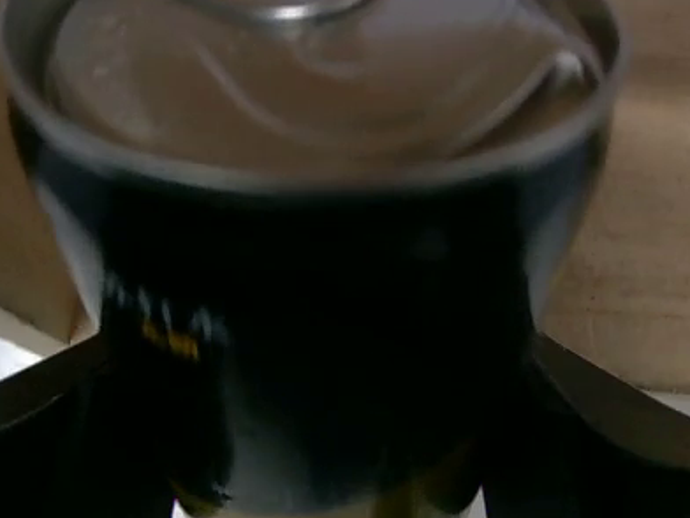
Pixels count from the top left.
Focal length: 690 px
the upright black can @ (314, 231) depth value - 8.9 cm
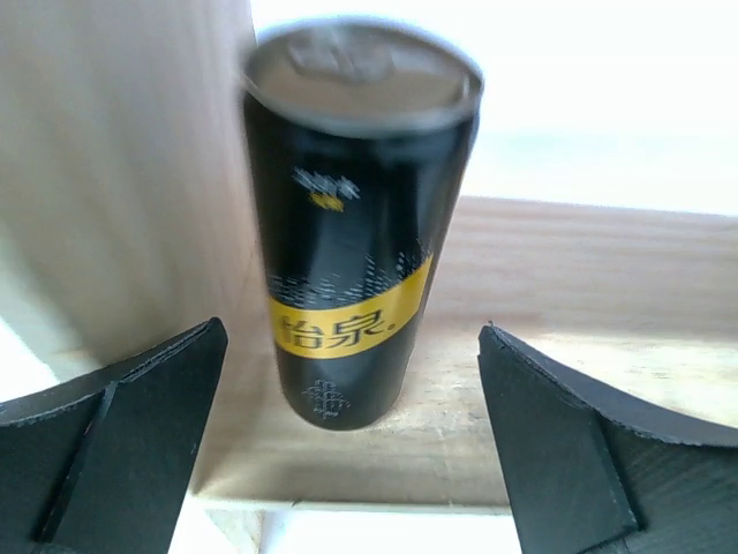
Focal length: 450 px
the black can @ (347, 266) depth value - 11.5 cm
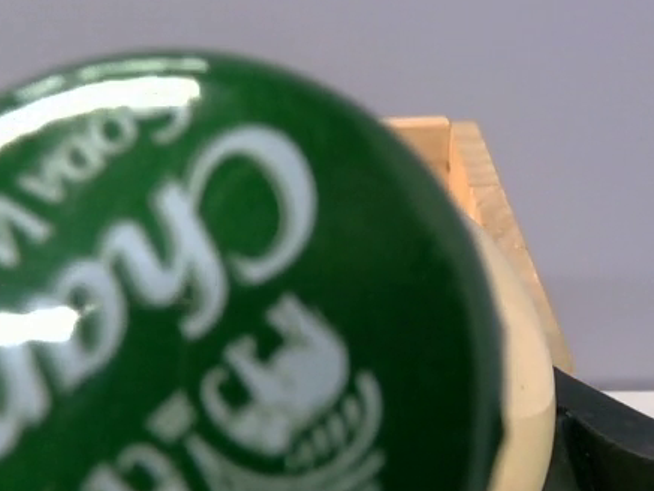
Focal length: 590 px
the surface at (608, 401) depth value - 8.7 cm
